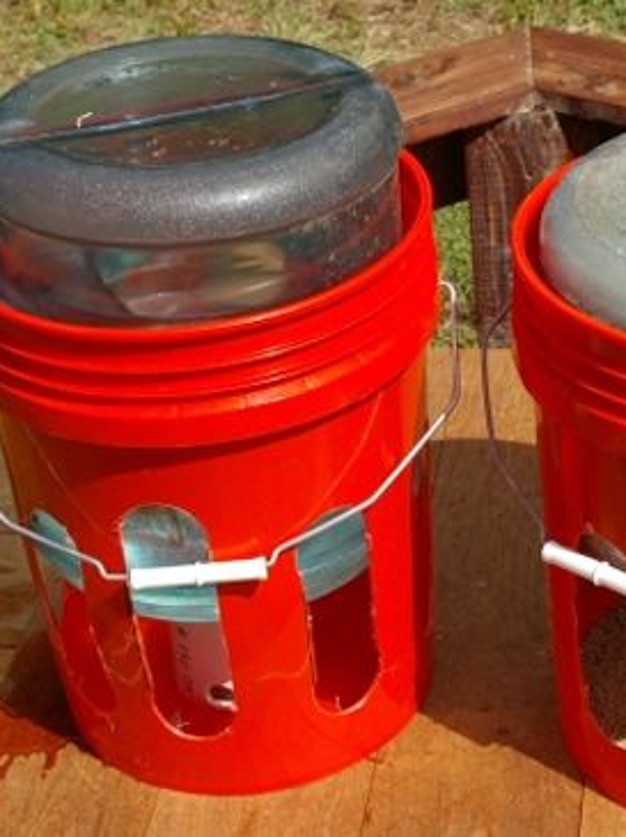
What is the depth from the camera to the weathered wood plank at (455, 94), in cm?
209.8
